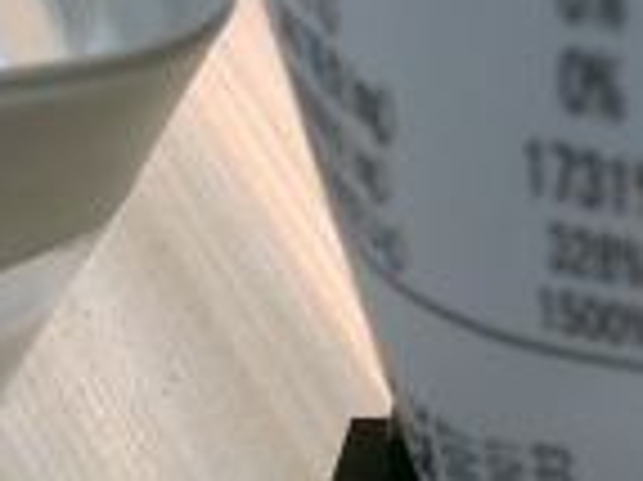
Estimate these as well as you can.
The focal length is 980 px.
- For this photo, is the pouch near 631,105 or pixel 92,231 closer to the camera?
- the pouch near 631,105
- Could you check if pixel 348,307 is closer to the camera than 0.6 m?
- yes
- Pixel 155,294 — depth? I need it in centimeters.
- 21.1 cm
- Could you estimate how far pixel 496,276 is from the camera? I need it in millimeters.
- 50 mm
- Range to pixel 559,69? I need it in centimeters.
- 4.2 cm
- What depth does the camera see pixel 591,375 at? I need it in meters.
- 0.050 m
